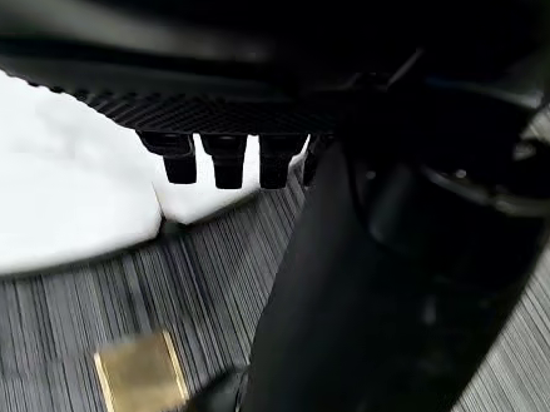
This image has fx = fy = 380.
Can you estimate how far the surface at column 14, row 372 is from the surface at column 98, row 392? 0.141 m.
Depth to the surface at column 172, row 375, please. 0.596 m.
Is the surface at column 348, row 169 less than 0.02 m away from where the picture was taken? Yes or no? No.
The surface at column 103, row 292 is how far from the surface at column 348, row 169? 0.683 m.
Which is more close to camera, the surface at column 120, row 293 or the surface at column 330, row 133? The surface at column 330, row 133.
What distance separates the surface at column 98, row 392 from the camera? 0.577 m.
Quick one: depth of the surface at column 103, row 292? 0.640 m.
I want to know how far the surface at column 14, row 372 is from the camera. 0.577 m.
